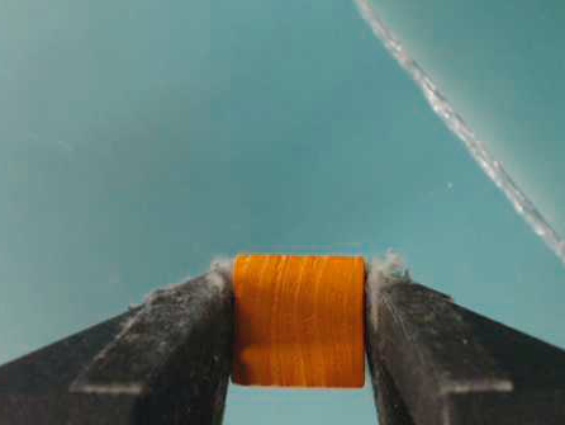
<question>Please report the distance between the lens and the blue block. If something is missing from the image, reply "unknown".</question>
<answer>unknown</answer>
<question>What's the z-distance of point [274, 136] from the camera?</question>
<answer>About 31 centimetres.</answer>
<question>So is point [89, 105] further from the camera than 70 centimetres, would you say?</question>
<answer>Nope.</answer>
